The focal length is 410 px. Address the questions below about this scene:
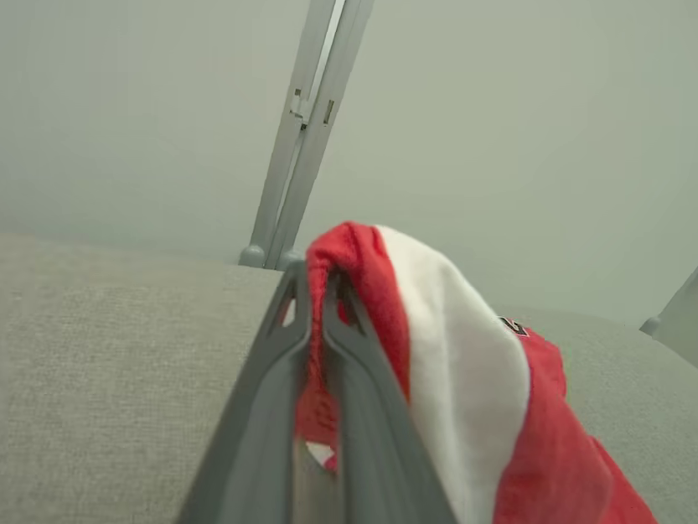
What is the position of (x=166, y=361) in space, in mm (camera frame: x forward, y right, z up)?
(240, -112, -61)

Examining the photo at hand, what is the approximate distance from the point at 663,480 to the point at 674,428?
0.094 m

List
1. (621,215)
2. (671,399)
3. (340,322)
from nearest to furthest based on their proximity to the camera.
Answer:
(340,322) → (671,399) → (621,215)

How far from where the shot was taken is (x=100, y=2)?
1.480ft

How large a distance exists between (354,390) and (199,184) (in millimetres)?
595

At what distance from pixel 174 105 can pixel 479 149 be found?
485mm

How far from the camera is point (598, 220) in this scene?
855 millimetres

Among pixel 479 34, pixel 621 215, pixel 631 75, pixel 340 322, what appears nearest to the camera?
pixel 340 322

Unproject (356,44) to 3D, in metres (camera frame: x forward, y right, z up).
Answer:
(0.561, 0.010, 0.302)

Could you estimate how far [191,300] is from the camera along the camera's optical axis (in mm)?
303

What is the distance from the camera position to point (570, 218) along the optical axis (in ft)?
2.730

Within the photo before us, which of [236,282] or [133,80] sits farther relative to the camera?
[133,80]

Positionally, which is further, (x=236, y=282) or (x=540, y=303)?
(x=540, y=303)

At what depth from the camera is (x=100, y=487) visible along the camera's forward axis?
0.553 feet

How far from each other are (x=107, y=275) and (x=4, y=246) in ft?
0.274

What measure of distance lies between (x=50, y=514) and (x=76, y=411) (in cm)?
5.1

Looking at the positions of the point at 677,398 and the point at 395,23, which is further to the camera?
the point at 395,23

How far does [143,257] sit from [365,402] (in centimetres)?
32.3

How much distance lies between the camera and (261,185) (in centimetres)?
63.0

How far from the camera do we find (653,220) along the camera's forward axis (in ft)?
2.935

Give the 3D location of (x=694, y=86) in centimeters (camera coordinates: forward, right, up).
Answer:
(74.5, 59.9, 30.5)

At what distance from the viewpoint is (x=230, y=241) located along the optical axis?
0.666 m

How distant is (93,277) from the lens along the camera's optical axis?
0.286 m
